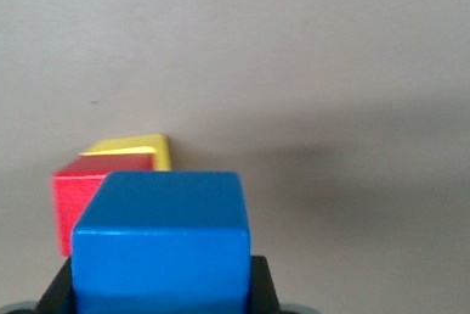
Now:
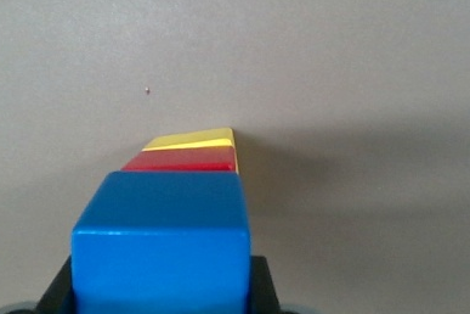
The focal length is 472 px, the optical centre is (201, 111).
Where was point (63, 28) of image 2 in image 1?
[23, 47]
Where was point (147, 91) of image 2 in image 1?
[95, 102]
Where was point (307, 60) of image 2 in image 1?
[229, 78]
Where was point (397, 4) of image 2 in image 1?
[305, 32]
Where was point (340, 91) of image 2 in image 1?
[257, 105]
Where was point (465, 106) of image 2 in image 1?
[361, 119]
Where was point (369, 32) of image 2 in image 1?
[281, 55]
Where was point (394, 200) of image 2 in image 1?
[301, 196]
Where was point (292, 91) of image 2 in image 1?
[216, 104]
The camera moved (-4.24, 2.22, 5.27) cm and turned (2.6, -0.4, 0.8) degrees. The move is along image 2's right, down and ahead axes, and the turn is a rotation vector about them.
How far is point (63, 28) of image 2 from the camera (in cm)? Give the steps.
In image 1: (23, 47)
Lens distortion: small
Corrected for the turn = (23, 47) rotated by (-2.6, 0.4, -0.8) degrees = (27, 71)
Shift in y = 71 − 28 = 43 px
Pixels from centre = 71 − 111 = -40 px
Depth = (focal length × move down − pixels from centre × move ahead) ÷ shift = (472 × 2.22 − (-40) × 5.27) ÷ 43 = (1047.84 − (-210.8)) ÷ 43 = 1258.64 ÷ 43 = 29.3 cm
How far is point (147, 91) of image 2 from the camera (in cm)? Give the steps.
In image 1: (95, 102)
Lens distortion: small
Corrected for the turn = (95, 102) rotated by (-2.6, 0.4, -0.8) degrees = (98, 125)
Shift in x = 98 − 147 = -49 px
Pixels from centre = 98 − 201 = -103 px
Depth = (focal length × move right − pixels from centre × move ahead) ÷ shift = (472 × (-4.24) − (-103) × 5.27) ÷ (-49) = (-2001.28 − (-542.81)) ÷ (-49) = -1458.47 ÷ (-49) = 29.8 cm
